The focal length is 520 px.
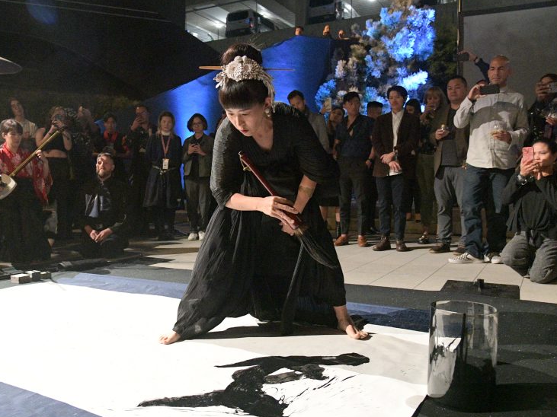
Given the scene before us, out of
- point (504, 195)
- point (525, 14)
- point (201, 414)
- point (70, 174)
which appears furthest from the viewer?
point (525, 14)

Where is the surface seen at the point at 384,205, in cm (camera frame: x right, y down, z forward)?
(97, -3, 489)

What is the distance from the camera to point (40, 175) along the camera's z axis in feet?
14.0

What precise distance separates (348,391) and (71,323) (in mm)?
1327

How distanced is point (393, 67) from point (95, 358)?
913cm

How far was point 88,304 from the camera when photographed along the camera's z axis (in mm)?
2631

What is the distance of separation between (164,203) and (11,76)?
201 cm

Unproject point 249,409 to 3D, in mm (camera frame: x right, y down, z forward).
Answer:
(-82, 564, 1466)

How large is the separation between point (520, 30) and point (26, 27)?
5254 mm

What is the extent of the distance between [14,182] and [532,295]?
12.0 feet

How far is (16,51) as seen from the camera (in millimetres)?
4502

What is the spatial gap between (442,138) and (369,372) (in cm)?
311

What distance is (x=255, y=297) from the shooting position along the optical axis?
7.44 feet

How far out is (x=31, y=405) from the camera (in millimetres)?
1422

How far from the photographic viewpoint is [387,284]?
11.0ft

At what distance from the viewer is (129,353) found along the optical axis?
6.25ft

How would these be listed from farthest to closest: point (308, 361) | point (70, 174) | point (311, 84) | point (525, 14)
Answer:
point (311, 84), point (525, 14), point (70, 174), point (308, 361)

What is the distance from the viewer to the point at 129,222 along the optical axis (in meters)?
4.69

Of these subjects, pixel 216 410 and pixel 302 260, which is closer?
pixel 216 410

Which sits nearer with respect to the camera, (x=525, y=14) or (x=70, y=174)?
(x=70, y=174)

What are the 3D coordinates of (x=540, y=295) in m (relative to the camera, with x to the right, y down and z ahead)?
(1.46, 0.49, 3.05)

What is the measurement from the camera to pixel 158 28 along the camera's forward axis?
612 centimetres

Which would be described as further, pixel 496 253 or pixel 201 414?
pixel 496 253
